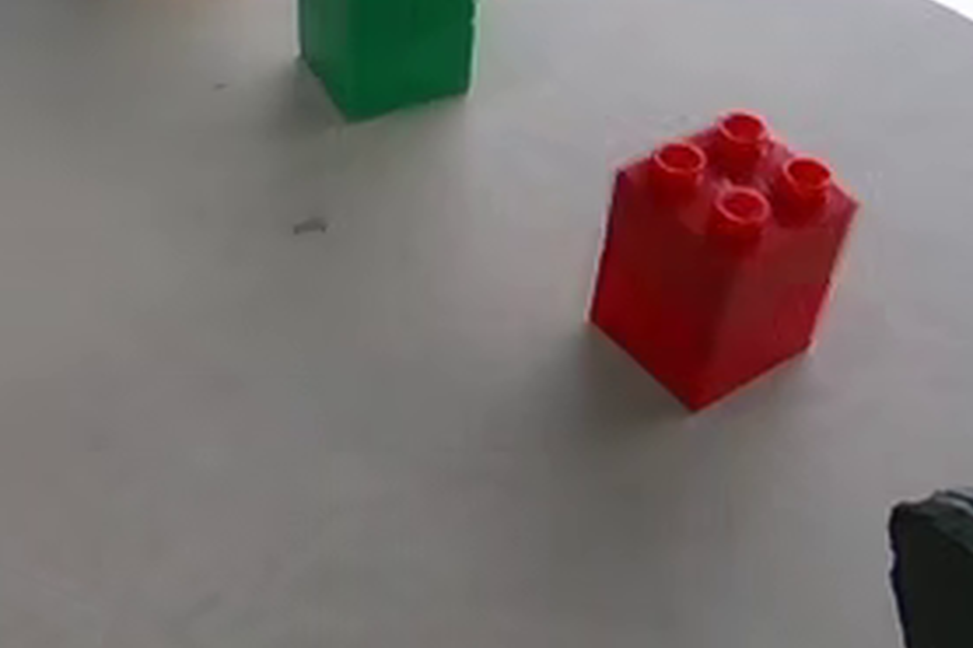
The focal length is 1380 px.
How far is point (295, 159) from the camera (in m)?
0.306
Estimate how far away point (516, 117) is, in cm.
31.4
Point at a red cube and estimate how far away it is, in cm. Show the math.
Location: (719, 253)
Edge pixels: (626, 355), (807, 155)
Size in pixels = √((807 - 626)² + (355 - 155)²) = 270 px
True size ≈ 4.8 cm
Depth = focal length · true size / size in pixels = 1380 · 4.8 / 270 = 24.5 cm
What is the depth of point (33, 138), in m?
0.315
